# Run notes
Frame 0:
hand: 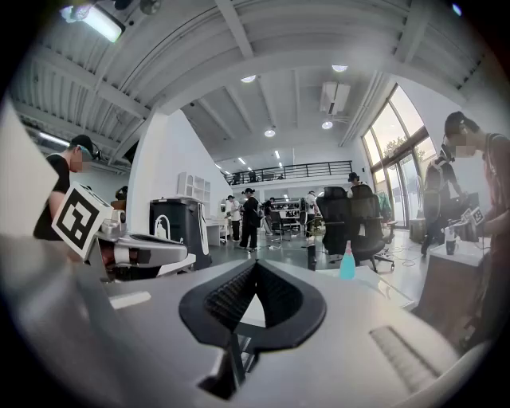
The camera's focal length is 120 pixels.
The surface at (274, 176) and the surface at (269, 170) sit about 0.68 m from each other.
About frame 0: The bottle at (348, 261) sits 0.48 m from the camera.
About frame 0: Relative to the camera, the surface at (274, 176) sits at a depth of 6.61 m.
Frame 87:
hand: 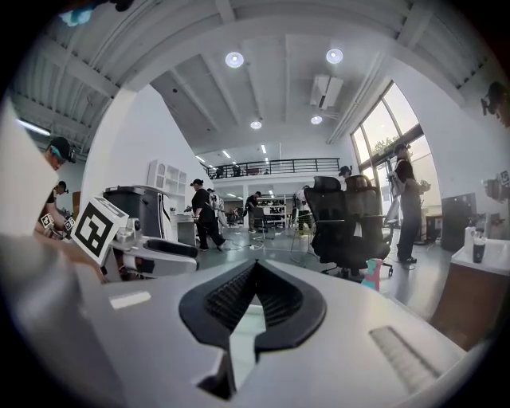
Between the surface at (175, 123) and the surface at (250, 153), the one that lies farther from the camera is the surface at (250, 153).
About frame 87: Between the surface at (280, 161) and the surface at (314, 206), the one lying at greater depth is the surface at (280, 161).
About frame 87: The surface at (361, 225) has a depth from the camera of 1.03 m.
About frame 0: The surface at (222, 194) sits 4.47 m from the camera.
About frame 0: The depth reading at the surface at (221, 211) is 4.15 m.
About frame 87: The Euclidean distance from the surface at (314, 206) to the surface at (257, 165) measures 5.70 m.
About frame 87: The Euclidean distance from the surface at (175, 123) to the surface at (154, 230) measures 3.16 m.
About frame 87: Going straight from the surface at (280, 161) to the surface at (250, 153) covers 1.99 m.
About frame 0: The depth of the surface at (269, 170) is 7.01 m.
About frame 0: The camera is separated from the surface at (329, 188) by 1.38 m.
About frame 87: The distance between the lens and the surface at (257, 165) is 6.39 m.
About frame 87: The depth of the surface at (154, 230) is 1.01 m.
